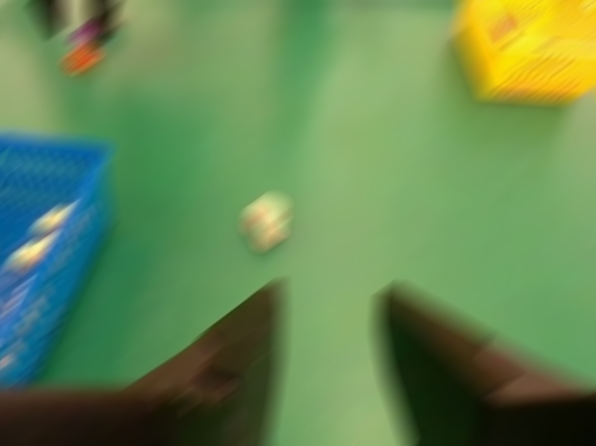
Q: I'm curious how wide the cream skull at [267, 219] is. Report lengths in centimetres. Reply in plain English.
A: Close to 2.2 cm.
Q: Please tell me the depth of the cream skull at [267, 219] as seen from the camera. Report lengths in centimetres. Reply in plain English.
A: I'd estimate 26.7 cm.
